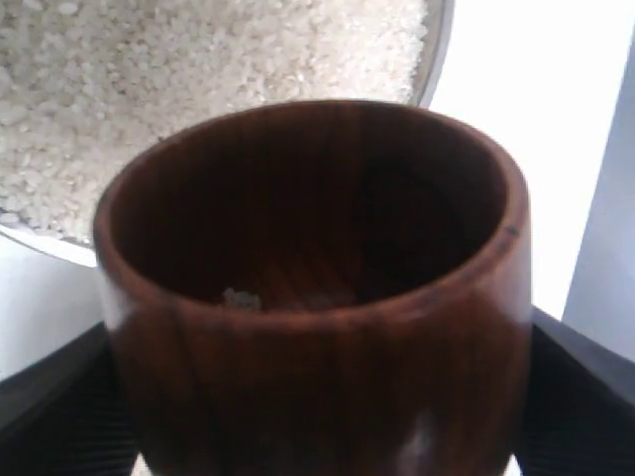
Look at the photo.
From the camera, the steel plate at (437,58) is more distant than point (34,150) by 7.8 cm.
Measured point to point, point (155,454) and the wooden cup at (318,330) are 4.1 cm apart.
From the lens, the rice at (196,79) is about 16.5 cm away.
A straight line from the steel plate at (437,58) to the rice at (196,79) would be 12.2 cm long.
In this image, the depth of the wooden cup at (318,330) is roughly 5.8 cm.
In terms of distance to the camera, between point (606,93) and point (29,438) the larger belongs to point (606,93).
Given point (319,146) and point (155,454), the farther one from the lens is point (319,146).
